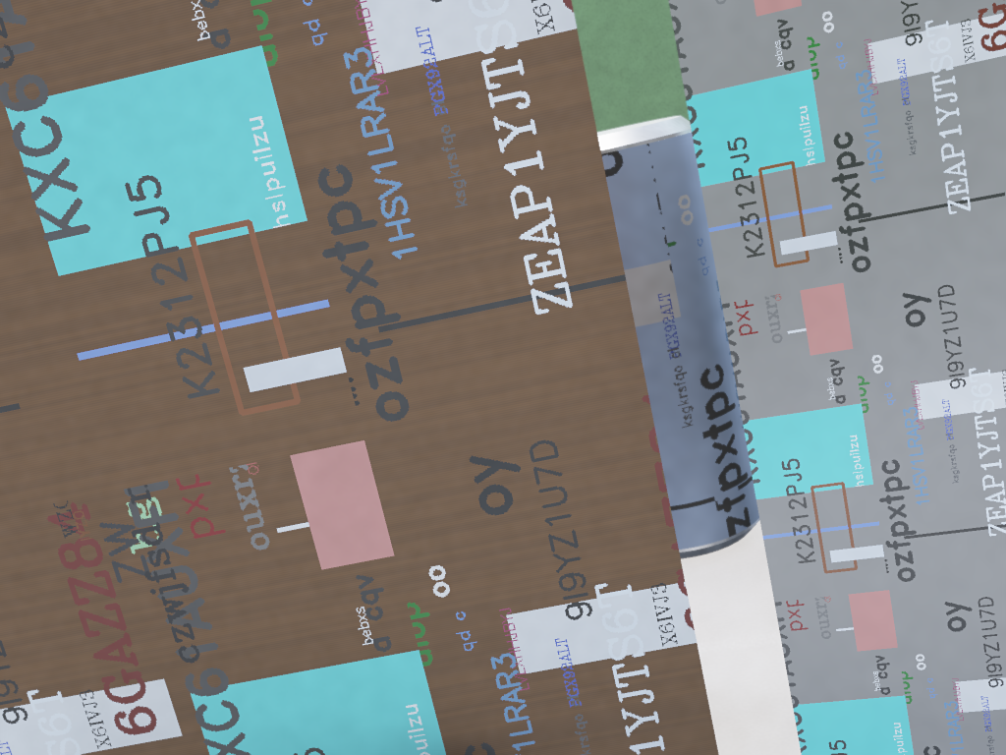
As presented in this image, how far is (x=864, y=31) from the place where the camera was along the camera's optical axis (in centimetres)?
16.4

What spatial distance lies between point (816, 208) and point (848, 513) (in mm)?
52

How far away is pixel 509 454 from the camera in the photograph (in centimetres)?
20.1

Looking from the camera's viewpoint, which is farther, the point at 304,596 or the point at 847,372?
the point at 304,596

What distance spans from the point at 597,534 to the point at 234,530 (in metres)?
0.069

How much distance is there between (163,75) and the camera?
7.35 inches

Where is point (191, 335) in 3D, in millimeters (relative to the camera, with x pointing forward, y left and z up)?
(198, 57, 8)

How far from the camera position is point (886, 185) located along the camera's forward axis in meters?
0.169

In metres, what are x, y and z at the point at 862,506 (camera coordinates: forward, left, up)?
(0.184, -0.061, -0.022)

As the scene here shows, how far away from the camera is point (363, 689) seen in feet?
0.700

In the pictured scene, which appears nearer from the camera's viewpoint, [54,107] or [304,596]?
[54,107]

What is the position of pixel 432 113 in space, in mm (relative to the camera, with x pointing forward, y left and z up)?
(187, 12, 46)

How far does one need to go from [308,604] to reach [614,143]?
16.5cm

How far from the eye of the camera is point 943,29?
6.37 inches

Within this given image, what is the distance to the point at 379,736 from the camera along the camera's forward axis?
0.216 m

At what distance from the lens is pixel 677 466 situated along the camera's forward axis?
1.083 feet

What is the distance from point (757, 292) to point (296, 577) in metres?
0.102

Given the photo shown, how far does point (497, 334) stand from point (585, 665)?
6.8 centimetres

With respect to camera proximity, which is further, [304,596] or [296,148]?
[304,596]

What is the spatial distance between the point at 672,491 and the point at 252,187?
185 mm

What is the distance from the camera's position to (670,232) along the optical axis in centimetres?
31.6
